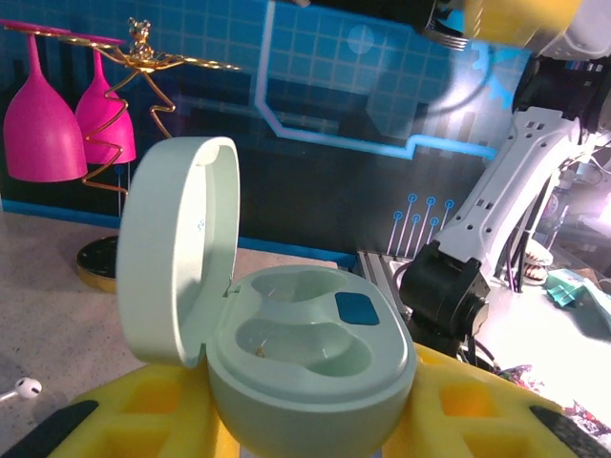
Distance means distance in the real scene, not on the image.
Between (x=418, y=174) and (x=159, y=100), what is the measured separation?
1.582ft

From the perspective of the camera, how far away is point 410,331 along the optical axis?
41.7 cm

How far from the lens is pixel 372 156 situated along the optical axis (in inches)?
26.63

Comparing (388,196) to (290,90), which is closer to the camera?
(290,90)

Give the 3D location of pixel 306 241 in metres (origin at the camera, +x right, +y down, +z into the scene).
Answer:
(0.003, 0.027, 0.741)

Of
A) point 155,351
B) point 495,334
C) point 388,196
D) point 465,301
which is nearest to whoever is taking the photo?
point 155,351

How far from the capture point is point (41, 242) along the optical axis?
0.576 m

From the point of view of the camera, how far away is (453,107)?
64.5 cm

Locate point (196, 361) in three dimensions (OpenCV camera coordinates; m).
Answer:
(-0.020, 0.024, 0.068)

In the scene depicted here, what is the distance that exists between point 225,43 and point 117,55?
0.227 m

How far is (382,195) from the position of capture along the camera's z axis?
701 millimetres

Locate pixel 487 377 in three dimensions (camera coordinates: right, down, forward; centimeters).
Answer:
(3.5, 2.9, 7.1)

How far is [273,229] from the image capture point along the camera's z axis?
73.2 centimetres

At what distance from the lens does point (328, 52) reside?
0.616 meters

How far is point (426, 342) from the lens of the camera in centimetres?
40.2

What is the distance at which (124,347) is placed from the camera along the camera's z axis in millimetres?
405

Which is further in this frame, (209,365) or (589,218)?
(589,218)

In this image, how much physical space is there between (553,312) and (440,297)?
0.403m

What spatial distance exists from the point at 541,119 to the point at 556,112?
1.5 cm

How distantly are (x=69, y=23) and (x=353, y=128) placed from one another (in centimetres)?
50.5

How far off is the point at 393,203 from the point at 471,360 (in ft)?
1.164

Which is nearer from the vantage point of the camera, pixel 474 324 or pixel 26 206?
pixel 474 324

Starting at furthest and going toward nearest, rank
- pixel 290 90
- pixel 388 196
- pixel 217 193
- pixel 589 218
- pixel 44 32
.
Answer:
pixel 589 218
pixel 388 196
pixel 290 90
pixel 44 32
pixel 217 193
